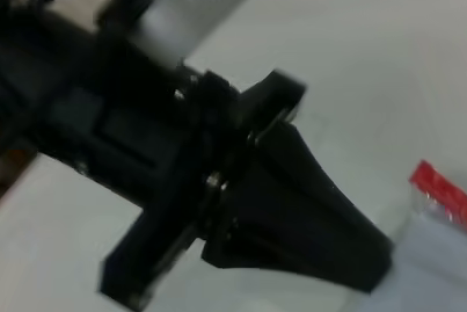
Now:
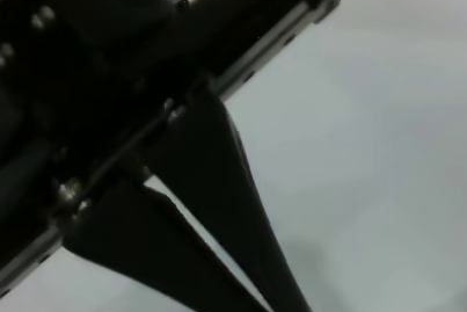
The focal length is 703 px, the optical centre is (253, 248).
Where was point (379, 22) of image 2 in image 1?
[278, 19]
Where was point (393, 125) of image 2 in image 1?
[324, 99]
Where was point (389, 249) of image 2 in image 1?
[359, 191]
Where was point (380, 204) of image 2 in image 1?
[338, 161]
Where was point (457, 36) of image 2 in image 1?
[346, 15]
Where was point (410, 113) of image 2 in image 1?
[333, 85]
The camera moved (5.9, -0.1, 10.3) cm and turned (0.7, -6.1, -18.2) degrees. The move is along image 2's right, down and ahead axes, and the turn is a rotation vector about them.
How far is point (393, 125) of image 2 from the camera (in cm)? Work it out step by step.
In image 1: (324, 99)
Lens distortion: small
Corrected for the turn = (324, 99) rotated by (-0.7, 6.1, 18.2) degrees = (442, 147)
Shift in x = 442 − 393 = 49 px
Pixels from centre = 442 − 253 = 189 px
Depth = (focal length × move right − pixels from centre × move ahead) ÷ shift = (703 × 5.9 − 189 × 10.3) ÷ 49 = (4147.7 − 1946.7) ÷ 49 = 2201 ÷ 49 = 44.9 cm
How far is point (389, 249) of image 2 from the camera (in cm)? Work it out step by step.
In image 1: (359, 191)
Lens distortion: small
Corrected for the turn = (359, 191) rotated by (-0.7, 6.1, 18.2) degrees = (447, 247)
Shift in x = 447 − 389 = 58 px
Pixels from centre = 447 − 253 = 194 px
Depth = (focal length × move right − pixels from centre × move ahead) ÷ shift = (703 × 5.9 − 194 × 10.3) ÷ 58 = (4147.7 − 1998.2) ÷ 58 = 2149.5 ÷ 58 = 37.1 cm
